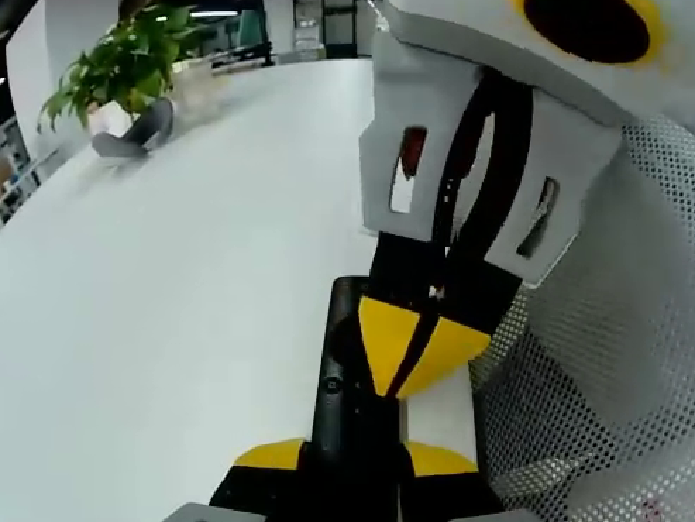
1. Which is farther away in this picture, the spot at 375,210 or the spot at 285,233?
That would be the spot at 285,233.
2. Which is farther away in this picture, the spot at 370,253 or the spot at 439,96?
That would be the spot at 370,253.
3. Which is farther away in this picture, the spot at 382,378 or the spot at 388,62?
That would be the spot at 382,378.
